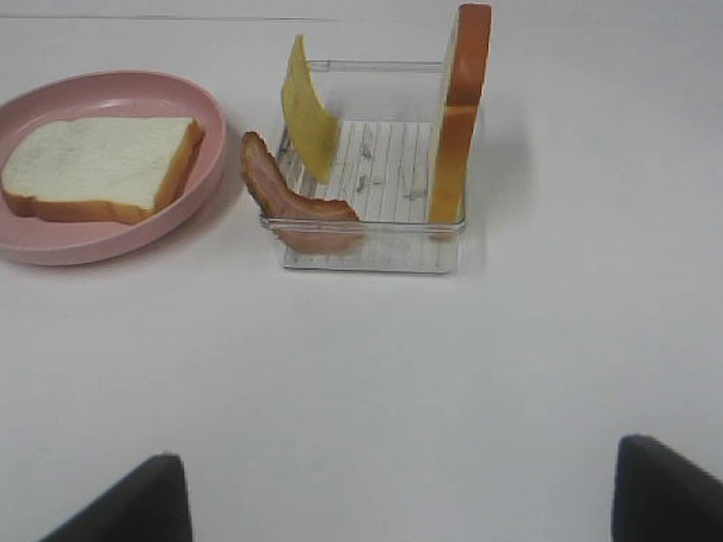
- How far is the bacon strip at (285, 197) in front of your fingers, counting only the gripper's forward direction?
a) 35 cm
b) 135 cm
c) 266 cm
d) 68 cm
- a
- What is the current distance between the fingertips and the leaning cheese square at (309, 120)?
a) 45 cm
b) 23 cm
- a
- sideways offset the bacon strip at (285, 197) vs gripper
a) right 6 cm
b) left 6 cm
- b
